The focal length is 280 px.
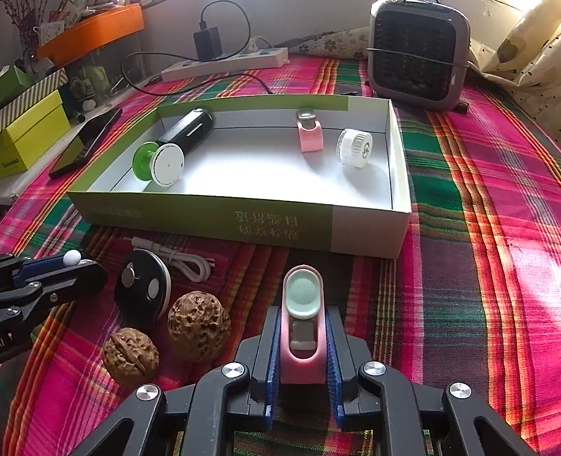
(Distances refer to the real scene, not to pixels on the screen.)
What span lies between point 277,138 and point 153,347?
0.195 m

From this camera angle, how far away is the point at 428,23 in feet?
0.679

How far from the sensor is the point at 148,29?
52.3 cm

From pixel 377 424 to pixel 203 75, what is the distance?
1.881 ft

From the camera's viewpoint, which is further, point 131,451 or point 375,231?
point 375,231

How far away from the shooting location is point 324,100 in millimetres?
227

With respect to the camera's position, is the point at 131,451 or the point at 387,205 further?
the point at 387,205

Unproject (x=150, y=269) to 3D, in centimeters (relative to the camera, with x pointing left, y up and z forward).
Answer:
(6.7, -2.0, 13.3)

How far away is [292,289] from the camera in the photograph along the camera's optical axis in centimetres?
11.5

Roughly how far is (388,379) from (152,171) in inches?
7.81

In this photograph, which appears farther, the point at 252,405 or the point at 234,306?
the point at 234,306

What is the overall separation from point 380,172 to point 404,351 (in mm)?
130

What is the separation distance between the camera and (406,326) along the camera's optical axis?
0.389 ft

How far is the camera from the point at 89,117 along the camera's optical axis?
46.0 centimetres

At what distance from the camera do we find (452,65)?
0.220 m

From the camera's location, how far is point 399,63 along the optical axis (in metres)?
0.259

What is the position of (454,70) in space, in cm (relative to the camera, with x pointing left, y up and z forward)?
(-18.0, 17.1, 22.3)
